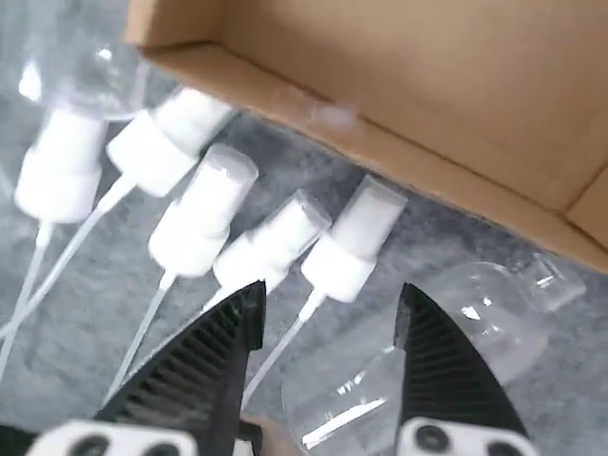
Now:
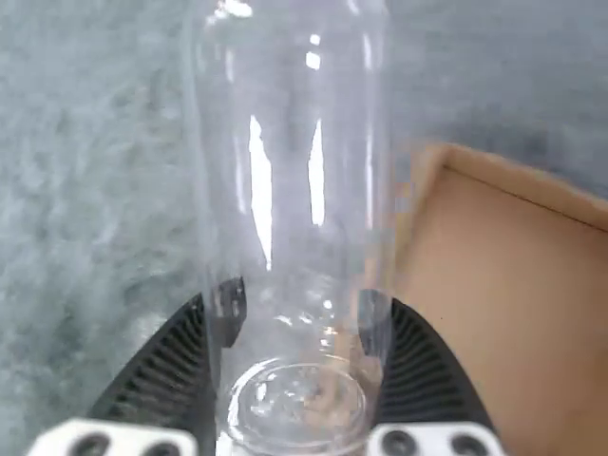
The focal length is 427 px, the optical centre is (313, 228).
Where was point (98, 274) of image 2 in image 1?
out of view
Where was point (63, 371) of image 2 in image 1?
out of view
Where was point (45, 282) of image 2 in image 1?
out of view
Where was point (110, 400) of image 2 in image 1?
on the gripper
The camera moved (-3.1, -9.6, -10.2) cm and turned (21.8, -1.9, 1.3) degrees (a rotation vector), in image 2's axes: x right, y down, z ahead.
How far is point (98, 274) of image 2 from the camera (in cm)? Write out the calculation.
In image 1: out of view, so can't triangulate
Depth ≈ 25.2 cm
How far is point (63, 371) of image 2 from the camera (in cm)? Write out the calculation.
In image 1: out of view, so can't triangulate
Depth ≈ 25.7 cm
